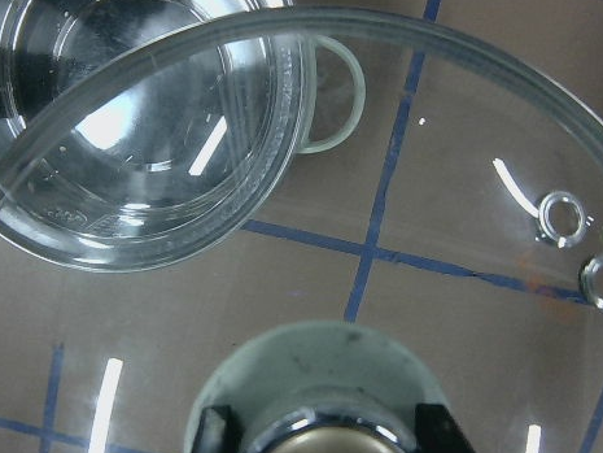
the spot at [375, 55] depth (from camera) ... 47 cm.
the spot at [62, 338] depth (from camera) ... 52 cm.
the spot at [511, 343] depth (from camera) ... 52 cm.
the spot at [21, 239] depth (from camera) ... 37 cm.
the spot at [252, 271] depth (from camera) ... 51 cm.
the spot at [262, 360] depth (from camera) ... 15 cm.
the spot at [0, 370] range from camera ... 53 cm.
